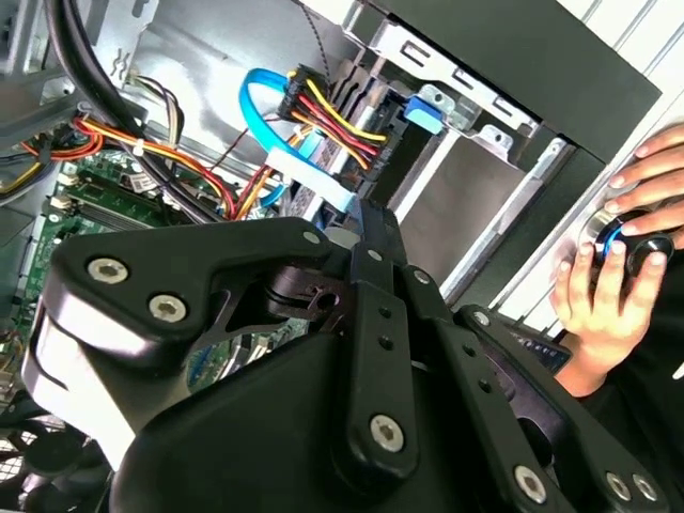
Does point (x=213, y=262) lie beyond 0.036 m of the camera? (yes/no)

Yes.

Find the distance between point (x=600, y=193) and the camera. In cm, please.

Around 40.3 cm.

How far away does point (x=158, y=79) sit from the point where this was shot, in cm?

Around 30.4 cm.

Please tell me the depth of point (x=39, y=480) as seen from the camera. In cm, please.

Around 30.7 cm.

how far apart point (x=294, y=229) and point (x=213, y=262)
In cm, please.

Around 3.0 cm.

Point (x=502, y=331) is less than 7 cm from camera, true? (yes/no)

No.

